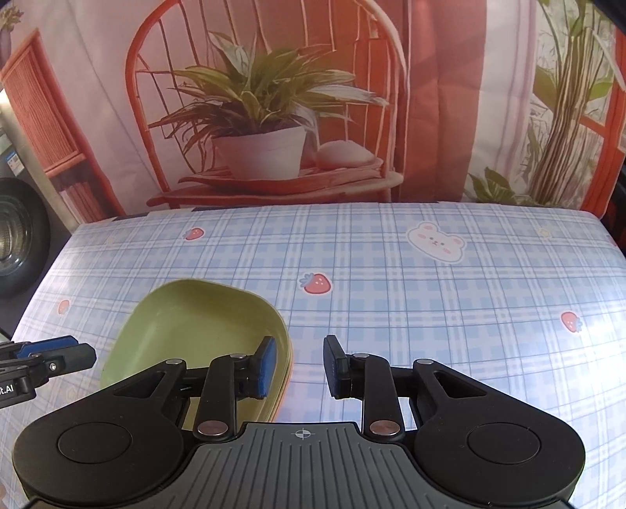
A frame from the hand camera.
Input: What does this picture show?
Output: A black two-fingered gripper is held over a table with a blue and white checked cloth, with a green dish on it and a printed backdrop of a plant on a chair behind.
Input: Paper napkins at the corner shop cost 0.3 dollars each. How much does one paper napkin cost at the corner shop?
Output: One paper napkin costs 0.3 dollars.
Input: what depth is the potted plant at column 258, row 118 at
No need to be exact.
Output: 15 inches.
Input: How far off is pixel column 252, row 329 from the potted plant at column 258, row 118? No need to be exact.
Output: 12 inches.
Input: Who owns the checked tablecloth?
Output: I can't tell from the photo who owns it.
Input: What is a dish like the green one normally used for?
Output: It is normally used for holding or serving food or small items.
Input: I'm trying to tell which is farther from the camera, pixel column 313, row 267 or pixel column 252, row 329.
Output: Pixel column 313, row 267.
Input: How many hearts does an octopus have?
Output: An octopus has three hearts.
